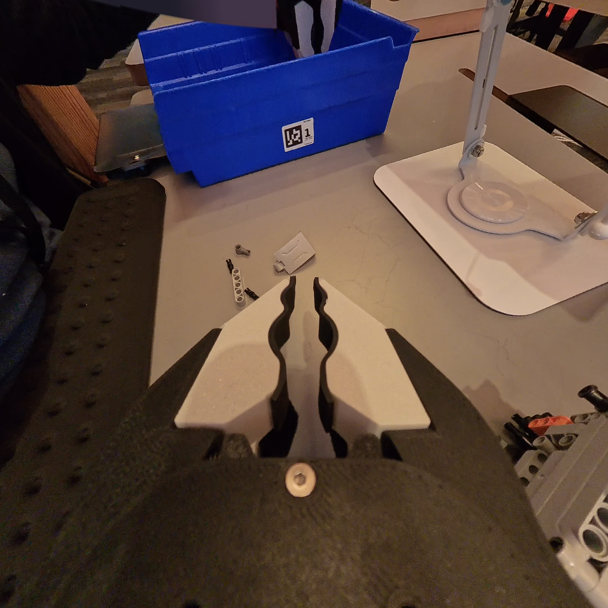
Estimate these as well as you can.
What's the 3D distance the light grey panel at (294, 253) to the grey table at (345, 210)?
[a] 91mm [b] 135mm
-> [a]
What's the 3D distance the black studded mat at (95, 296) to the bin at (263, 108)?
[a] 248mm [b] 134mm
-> [a]
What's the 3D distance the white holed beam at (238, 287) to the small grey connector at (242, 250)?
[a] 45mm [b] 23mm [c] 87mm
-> [a]
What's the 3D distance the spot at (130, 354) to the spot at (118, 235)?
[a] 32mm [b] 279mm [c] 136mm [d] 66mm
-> [c]
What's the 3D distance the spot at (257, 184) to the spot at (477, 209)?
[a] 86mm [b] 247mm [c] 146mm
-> [b]
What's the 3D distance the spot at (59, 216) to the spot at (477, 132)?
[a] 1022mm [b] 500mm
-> [b]
